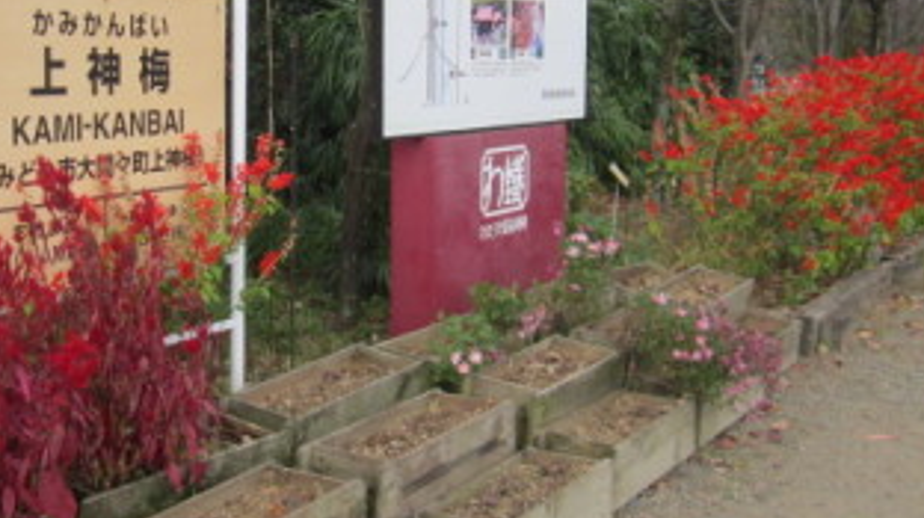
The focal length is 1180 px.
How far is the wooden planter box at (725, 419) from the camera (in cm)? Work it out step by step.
Opposite edges: (696, 438), (765, 388)
Actual size ~ 36.5 cm
Apparent size = sqrt((765 - 696)**2 + (438 - 388)**2) = 85 px
Depth = focal length * actual size / apparent size = 1180 * 36.5 / 85 = 506.7 cm
